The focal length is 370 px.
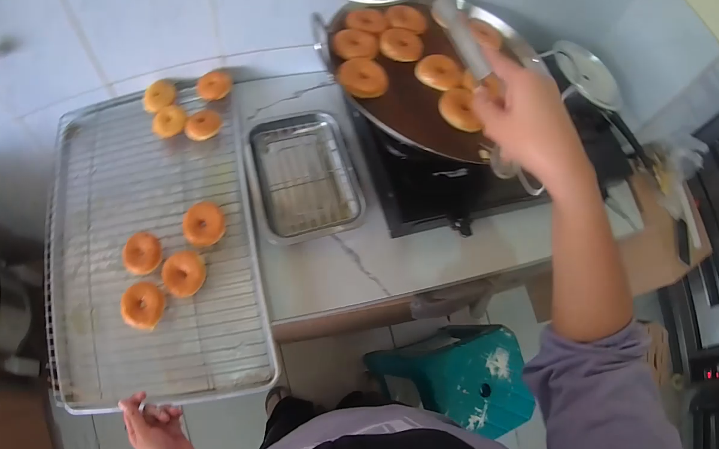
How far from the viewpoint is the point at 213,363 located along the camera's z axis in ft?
1.65

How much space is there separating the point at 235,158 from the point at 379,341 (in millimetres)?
893

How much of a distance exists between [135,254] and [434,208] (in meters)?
0.51

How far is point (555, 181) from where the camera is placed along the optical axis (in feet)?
0.82

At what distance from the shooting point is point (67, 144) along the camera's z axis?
605 millimetres

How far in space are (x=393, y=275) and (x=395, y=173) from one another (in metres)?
0.17

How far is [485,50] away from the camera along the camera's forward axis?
29.9cm

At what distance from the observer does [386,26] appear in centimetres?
55.0

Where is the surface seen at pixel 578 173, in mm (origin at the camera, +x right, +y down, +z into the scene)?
(165, -40, 243)

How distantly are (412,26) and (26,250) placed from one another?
1.08 metres

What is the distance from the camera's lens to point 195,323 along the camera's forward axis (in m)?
0.53

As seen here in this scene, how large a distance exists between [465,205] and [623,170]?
0.58 metres

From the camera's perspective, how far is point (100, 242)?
543 millimetres

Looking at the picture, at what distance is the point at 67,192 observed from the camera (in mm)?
576

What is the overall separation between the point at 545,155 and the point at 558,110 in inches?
1.60

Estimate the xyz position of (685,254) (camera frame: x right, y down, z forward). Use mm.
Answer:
(987, 64, 787)

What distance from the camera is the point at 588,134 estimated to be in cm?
78.0

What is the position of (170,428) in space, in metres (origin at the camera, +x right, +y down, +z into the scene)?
(-0.236, 0.255, 0.370)

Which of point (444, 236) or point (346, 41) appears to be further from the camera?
point (444, 236)
